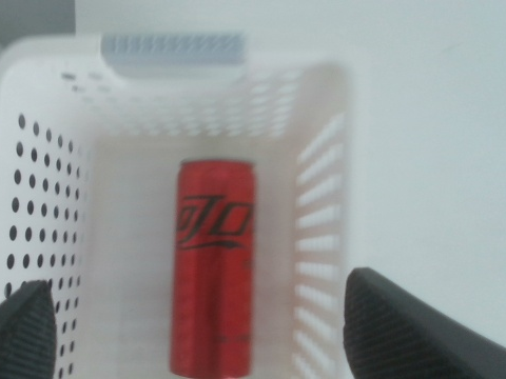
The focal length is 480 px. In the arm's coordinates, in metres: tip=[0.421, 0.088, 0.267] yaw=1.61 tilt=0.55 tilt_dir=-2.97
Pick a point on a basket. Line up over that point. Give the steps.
Basket: at (40, 211)
Spot straight below the gripper: (222, 291)
Offset right in the picture ~ -0.109 m
Offset up in the picture ~ 0.051 m
Picture right, in the arm's axes = (cos(yaw), sin(yaw)) = (cos(1.61), sin(1.61)) = (-0.039, 0.999)
Picture up, in the arm's axes = (-sin(yaw), cos(yaw)) = (-0.999, -0.039)
Move = offset right * picture right + offset up * picture up = -0.109 * (-0.039, 0.999) + 0.051 * (-0.999, -0.039) = (-0.047, -0.111) m
Target = tip + move = (0.421, 0.088) + (-0.047, -0.111) = (0.374, -0.023) m
Distance to move = sqrt((-0.047)**2 + (-0.111)**2) = 0.121 m
Lined up before moving (within 0.02 m)? 0.121 >= 0.02, so no
